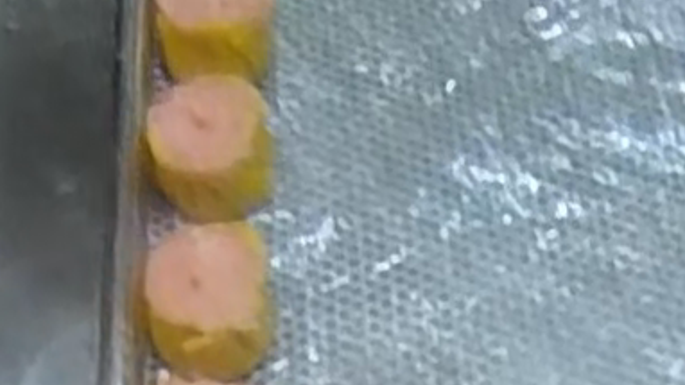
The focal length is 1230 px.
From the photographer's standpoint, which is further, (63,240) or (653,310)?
(63,240)

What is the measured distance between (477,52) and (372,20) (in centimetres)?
4.1

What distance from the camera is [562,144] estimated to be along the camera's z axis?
398mm

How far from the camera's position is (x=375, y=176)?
1.307ft

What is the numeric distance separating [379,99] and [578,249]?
0.086 m

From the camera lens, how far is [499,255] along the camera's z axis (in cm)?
37.7

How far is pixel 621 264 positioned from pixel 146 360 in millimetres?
143

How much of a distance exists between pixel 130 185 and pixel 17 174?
5.1 centimetres

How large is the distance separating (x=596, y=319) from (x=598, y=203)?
0.041 meters

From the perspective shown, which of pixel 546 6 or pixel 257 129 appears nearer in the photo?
pixel 257 129

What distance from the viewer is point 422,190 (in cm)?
39.3

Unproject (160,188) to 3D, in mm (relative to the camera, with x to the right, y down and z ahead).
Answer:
(-54, -1, 376)

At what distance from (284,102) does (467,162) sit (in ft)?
0.214

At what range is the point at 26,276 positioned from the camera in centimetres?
39.4

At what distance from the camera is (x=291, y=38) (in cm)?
43.1

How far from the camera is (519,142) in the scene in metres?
0.398

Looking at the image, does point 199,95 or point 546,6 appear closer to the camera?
point 199,95

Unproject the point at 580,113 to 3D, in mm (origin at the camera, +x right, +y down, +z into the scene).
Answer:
(78, -26, 403)

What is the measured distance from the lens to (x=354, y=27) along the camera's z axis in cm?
43.0

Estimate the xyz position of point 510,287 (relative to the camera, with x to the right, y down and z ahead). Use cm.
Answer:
(5.0, 2.9, 37.0)

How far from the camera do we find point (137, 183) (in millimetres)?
379
